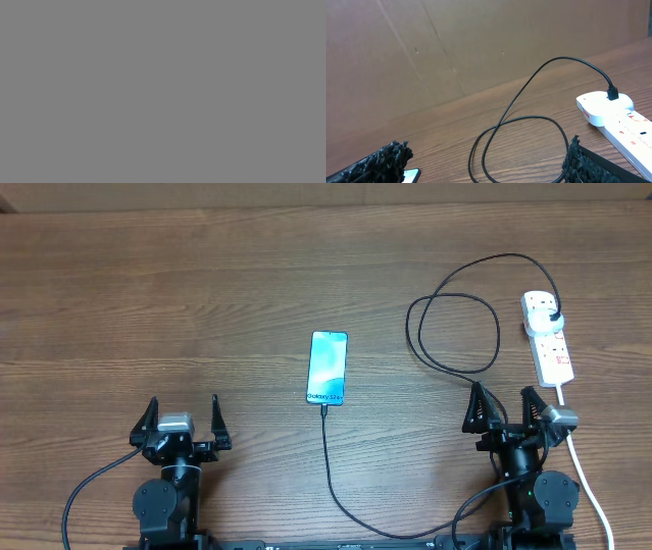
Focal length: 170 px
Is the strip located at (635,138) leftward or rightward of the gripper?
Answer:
Right.
